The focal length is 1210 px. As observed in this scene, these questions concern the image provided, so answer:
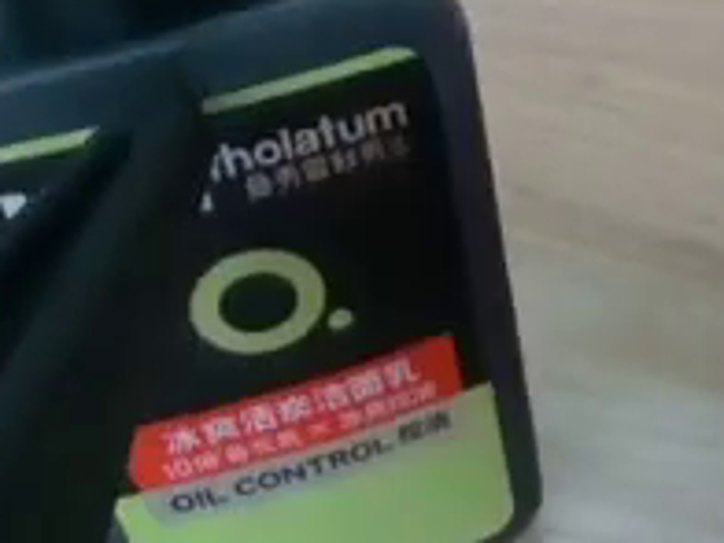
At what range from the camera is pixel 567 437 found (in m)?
0.20

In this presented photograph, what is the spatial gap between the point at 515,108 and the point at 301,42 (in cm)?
12.8

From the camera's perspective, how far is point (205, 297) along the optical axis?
0.477 feet

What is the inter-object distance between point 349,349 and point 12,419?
0.07m

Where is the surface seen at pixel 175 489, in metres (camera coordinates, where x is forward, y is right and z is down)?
(0.163, -0.022, 0.027)

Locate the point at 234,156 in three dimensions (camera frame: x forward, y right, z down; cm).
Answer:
(13.5, -1.3, -1.3)

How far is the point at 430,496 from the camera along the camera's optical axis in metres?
0.17

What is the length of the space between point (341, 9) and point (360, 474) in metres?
0.07

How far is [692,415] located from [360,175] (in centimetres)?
8.2

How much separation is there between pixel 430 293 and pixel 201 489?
39mm

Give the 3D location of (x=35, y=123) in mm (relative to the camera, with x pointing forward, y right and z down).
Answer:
(130, -32, -15)

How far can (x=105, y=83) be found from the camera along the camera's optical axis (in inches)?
5.05

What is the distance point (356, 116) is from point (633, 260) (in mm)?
96

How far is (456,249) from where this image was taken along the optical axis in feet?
0.49

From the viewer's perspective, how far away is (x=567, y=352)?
207 mm

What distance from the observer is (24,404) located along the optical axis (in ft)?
0.30

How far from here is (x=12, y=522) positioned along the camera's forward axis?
88mm

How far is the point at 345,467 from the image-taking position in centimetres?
16.7
